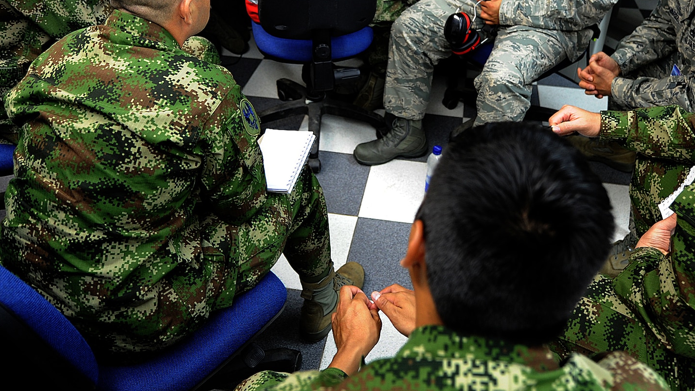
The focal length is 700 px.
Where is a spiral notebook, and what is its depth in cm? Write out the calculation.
Pixel: (284, 157)
Edge pixels: (275, 192), (291, 131)
Span in the image = sqrt((291 - 275)**2 + (192 - 131)**2) = 63 px
Actual span ~ 16.0 cm
Depth = focal length * actual span / span in the image = 700 * 16.0 / 63 = 177.8 cm
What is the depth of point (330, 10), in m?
2.355
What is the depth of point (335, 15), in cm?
237.0
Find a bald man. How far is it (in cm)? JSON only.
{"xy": [151, 168], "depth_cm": 135.6}
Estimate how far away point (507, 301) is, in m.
0.972
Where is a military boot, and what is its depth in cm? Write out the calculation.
Pixel: (326, 300)
Edge pixels: (300, 336), (353, 261)
Span in the image = sqrt((353 - 300)**2 + (336 - 261)**2) = 92 px
Actual span ~ 25.8 cm
Depth = focal length * actual span / span in the image = 700 * 25.8 / 92 = 196.3 cm
